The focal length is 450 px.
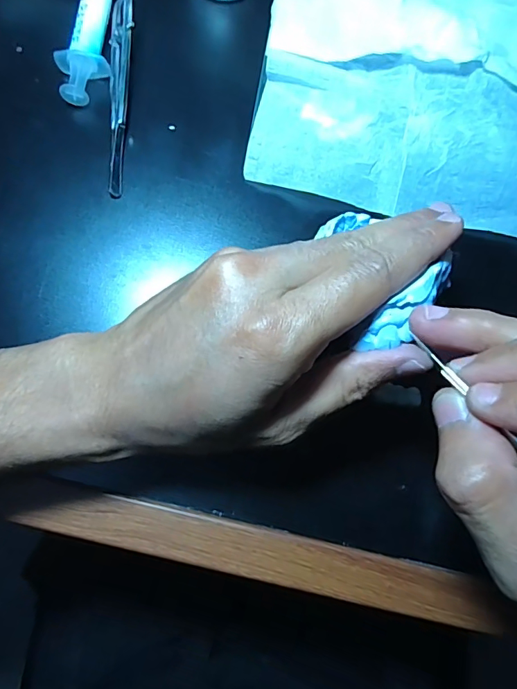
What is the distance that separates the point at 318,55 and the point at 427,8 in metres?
0.075

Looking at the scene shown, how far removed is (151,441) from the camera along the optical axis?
177mm

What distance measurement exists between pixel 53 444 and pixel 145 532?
8.0 centimetres

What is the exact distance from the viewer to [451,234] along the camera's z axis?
0.165 m

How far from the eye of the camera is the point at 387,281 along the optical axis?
151mm

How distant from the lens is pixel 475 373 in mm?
142

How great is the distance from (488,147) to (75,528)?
303 mm

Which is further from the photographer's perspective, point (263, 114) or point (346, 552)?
point (263, 114)

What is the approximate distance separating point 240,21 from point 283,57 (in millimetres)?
70

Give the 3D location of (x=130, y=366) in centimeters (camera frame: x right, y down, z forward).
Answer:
(-4.9, 0.8, 17.1)

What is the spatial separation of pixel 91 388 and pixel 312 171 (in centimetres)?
16.7

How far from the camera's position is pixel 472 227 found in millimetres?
265

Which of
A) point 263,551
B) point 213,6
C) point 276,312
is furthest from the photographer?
point 213,6

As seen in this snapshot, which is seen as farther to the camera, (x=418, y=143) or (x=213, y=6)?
(x=213, y=6)

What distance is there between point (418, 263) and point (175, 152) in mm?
169

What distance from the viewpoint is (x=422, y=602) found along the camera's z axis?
0.753 ft

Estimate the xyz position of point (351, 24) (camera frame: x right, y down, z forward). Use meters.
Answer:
(0.054, -0.188, 0.256)

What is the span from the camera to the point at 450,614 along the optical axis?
229 mm

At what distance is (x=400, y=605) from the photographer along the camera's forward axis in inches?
9.02

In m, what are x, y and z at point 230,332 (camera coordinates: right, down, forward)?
(-0.009, -0.004, 0.146)

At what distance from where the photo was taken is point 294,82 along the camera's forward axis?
0.821 ft

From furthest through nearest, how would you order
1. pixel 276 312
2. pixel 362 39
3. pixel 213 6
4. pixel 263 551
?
pixel 213 6 > pixel 362 39 > pixel 263 551 > pixel 276 312
